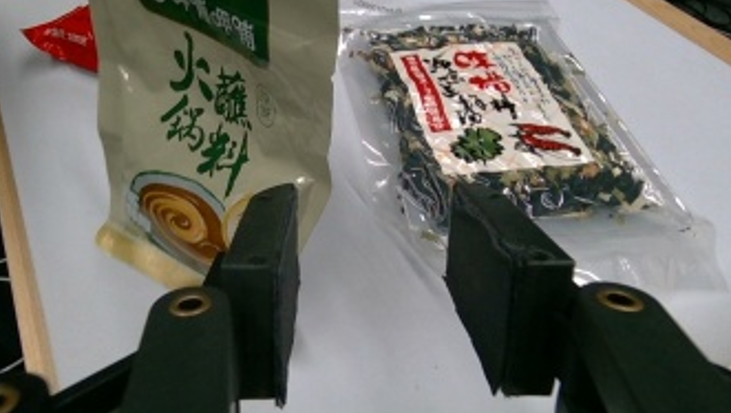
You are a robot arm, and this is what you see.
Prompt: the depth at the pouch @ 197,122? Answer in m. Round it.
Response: 0.18 m

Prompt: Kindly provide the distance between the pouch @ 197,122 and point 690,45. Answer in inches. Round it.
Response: 16 in

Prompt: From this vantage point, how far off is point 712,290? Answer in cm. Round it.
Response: 27 cm

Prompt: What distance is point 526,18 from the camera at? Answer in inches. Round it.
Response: 15 in

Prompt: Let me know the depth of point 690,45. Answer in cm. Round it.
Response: 41 cm

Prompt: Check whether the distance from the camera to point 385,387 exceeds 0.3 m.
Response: no

